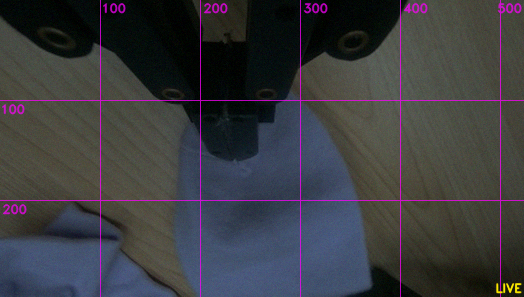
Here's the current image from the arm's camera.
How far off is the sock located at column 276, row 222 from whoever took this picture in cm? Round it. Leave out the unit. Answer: 10
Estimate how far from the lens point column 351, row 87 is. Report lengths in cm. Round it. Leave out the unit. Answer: 11
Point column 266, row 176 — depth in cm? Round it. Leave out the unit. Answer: 10
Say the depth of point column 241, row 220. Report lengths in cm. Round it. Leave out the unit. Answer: 10
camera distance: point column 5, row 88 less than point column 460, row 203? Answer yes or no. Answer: yes
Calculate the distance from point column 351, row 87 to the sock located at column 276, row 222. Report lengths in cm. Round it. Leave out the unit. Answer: 6
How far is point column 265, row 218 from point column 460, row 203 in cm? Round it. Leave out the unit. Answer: 10
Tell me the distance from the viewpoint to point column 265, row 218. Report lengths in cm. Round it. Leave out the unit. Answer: 10
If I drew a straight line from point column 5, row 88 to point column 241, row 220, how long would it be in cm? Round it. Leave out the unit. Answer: 11
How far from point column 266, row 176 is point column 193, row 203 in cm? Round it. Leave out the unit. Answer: 3
